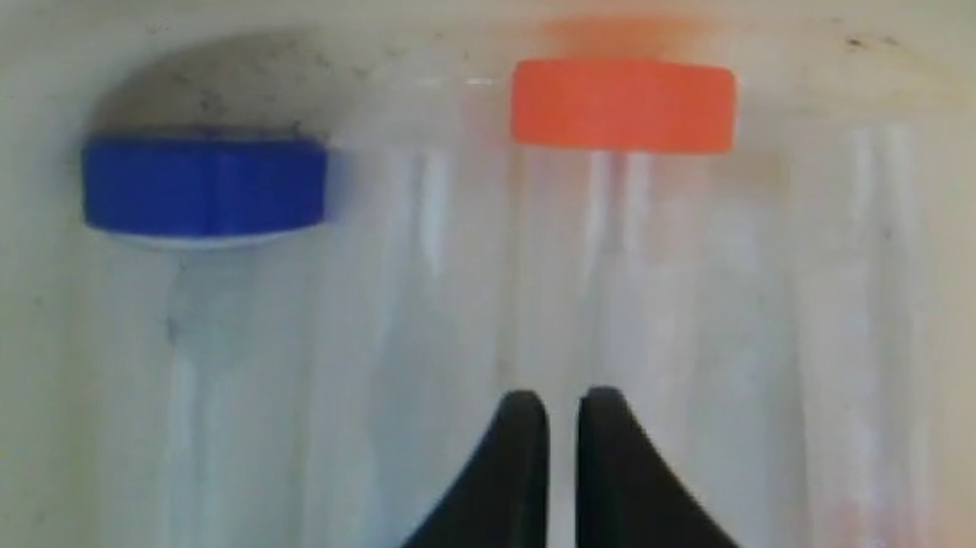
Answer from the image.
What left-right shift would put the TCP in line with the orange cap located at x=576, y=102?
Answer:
right: 2 millimeters
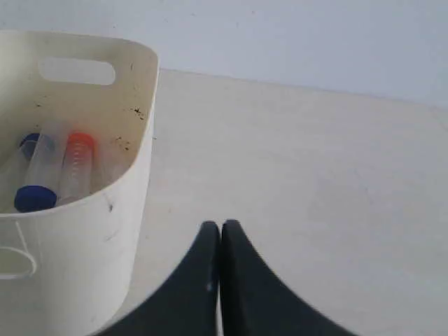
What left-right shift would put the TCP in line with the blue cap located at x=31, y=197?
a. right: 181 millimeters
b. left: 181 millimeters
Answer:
b. left: 181 millimeters
